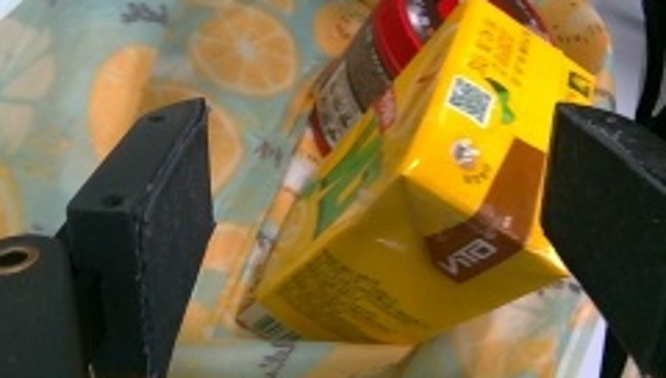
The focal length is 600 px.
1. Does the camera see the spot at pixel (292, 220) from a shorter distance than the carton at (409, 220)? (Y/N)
N
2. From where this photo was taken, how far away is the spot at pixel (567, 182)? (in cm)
~9.6 cm
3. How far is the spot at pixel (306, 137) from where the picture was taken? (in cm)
~23.7 cm
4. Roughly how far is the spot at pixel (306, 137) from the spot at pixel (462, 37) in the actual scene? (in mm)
~106 mm
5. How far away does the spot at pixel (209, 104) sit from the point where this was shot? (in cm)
~23.0 cm
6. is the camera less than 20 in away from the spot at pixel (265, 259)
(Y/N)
Y
